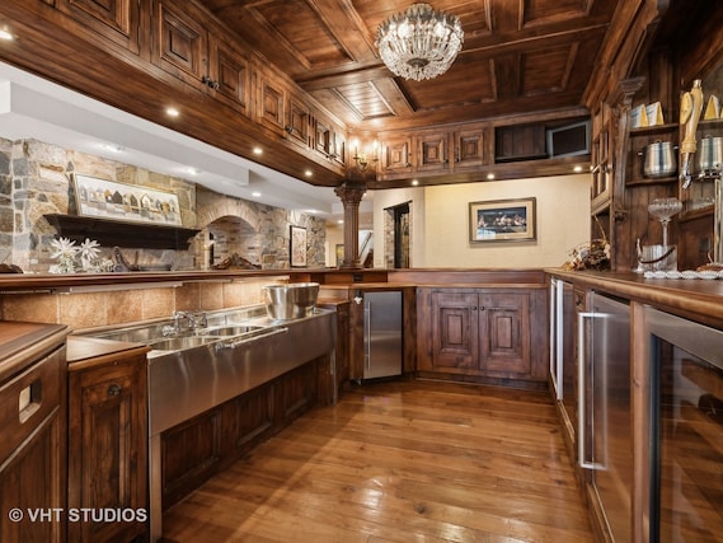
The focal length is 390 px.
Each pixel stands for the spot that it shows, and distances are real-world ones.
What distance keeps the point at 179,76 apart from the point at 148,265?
416cm

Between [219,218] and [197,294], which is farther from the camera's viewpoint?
[219,218]

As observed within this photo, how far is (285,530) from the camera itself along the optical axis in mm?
1638

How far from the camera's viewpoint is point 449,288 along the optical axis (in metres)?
3.69

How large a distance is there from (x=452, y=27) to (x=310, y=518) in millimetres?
2554

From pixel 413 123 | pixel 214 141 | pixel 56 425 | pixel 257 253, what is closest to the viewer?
pixel 56 425

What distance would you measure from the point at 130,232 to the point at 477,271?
4457 millimetres

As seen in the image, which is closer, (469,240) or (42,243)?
(42,243)

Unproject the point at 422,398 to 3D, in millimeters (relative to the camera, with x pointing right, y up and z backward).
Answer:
(516, -1071, -3248)

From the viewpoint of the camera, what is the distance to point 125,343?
152cm

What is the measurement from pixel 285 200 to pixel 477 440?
5.90m

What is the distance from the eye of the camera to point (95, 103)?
3479 mm

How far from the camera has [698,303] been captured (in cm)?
58

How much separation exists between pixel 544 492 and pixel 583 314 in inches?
39.5

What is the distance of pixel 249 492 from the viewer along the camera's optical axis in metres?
1.92

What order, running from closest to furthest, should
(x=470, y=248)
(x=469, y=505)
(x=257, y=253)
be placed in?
(x=469, y=505) → (x=470, y=248) → (x=257, y=253)

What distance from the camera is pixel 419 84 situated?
3031mm

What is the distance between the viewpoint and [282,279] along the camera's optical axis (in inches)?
129

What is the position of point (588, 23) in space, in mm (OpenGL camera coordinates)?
(1344, 1462, -2248)

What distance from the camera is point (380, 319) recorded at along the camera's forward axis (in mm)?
3602

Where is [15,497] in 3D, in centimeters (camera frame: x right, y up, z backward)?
(-74, -49, -86)

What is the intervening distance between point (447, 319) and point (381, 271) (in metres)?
0.92
